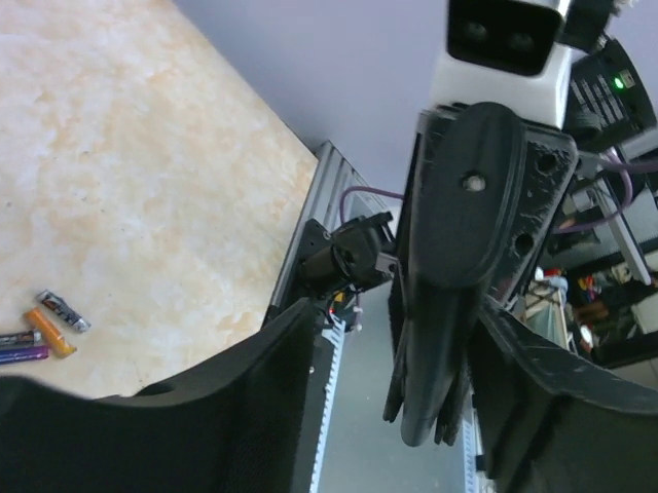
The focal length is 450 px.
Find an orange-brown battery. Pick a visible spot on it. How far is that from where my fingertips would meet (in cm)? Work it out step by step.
Where the fingertips would meet: pixel (394, 304), depth ~ 14.9 cm
Orange-brown battery: pixel (52, 338), depth ~ 33.2 cm
Forward = object depth - fingertip depth = 33.2 - 14.9 = 18.3 cm
Right of the fingertips ~ -25.9 cm
Down from the fingertips ~ 5.0 cm
Straight-line distance = sqrt(forward**2 + right**2 + down**2) = sqrt(18.3**2 + (-25.9)**2 + 5.0**2) = 32.1 cm
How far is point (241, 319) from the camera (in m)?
0.50
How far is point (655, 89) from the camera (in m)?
0.73
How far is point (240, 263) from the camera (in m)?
0.53
